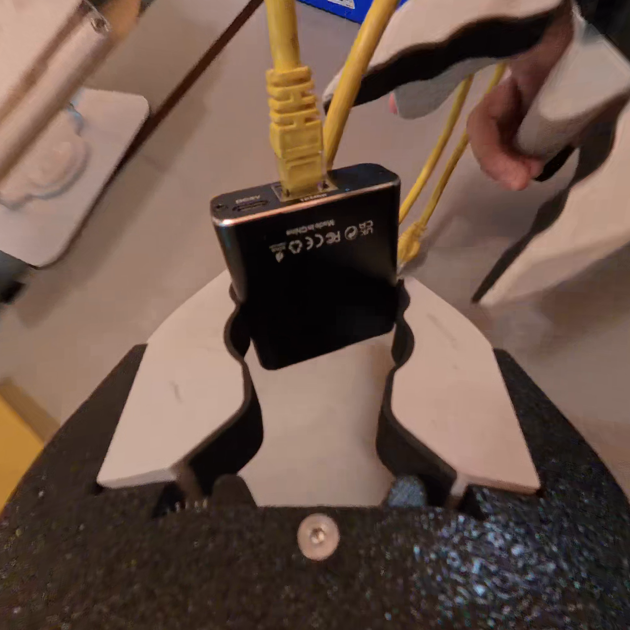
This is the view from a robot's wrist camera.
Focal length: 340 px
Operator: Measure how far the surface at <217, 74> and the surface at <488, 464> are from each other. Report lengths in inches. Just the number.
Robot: 18.0
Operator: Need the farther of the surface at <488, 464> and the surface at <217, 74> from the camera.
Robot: surface at <217, 74>
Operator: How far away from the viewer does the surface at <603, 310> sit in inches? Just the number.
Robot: 8.1
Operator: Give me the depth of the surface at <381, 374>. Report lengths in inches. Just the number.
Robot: 9.2
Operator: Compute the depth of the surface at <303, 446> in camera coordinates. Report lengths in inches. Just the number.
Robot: 9.3
